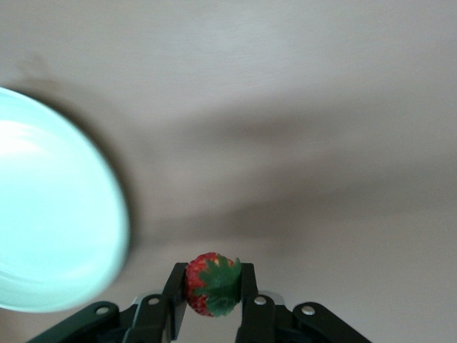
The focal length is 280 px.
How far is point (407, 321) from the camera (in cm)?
25.4
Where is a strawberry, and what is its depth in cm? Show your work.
Pixel: (211, 283)
Opposite edges: (212, 316), (214, 252)
Size in pixels = √((214 - 212)² + (316 - 252)²) = 64 px
Physical size ≈ 3.2 cm
Depth = focal length × physical size / size in pixels = 280 × 3.2 / 64 = 14.0 cm
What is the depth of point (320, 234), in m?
0.23
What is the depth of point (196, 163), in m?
0.23
